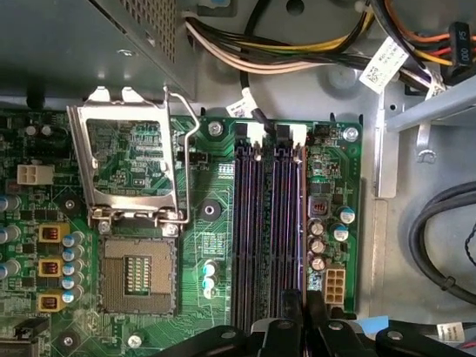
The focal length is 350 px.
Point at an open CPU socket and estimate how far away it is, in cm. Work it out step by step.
Position in the image: (130, 277)
Edges: (100, 276), (175, 276)
Span in the image = 175 − 100 = 75 px
True span ≈ 4.0 cm
Distance from the camera = focal length × true span / span in the image = 350 × 4.0 / 75 = 18.7 cm
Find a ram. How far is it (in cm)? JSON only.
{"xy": [302, 231], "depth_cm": 17.5}
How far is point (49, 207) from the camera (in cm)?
18.3
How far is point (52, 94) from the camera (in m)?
0.181
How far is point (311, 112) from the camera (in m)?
0.195
